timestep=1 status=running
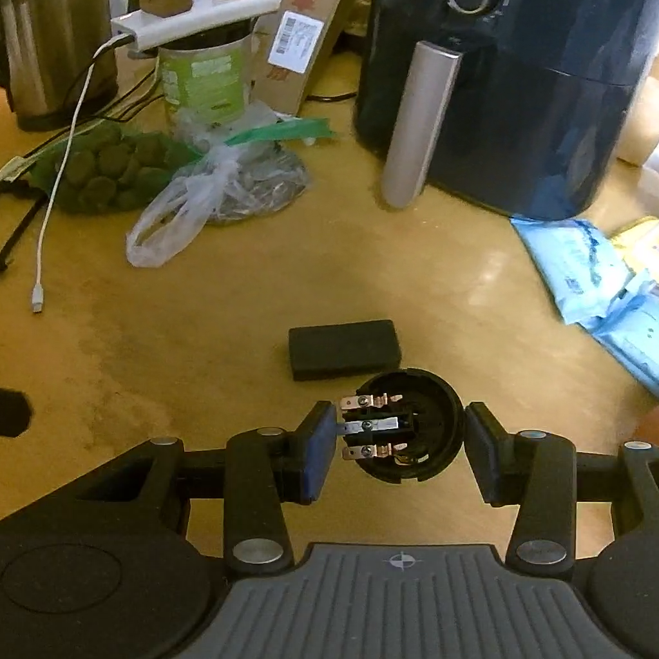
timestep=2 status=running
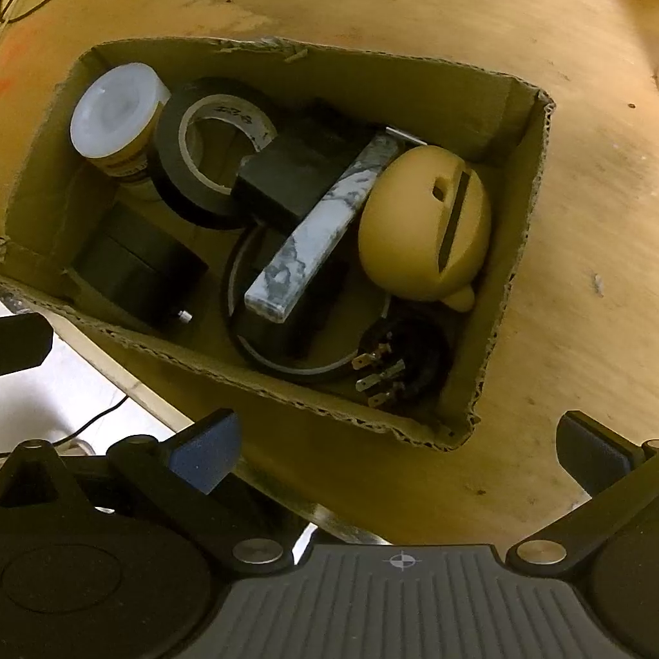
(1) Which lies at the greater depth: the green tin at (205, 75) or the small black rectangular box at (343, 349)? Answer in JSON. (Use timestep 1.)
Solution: {"estimate": "green tin"}
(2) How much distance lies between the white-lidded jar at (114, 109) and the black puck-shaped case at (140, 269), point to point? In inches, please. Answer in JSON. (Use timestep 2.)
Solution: {"estimate_in": 3.4}
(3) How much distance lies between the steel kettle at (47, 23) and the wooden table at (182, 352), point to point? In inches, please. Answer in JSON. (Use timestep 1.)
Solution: {"estimate_in": 17.4}
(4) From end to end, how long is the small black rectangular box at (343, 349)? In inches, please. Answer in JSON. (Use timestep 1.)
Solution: {"estimate_in": 2.7}
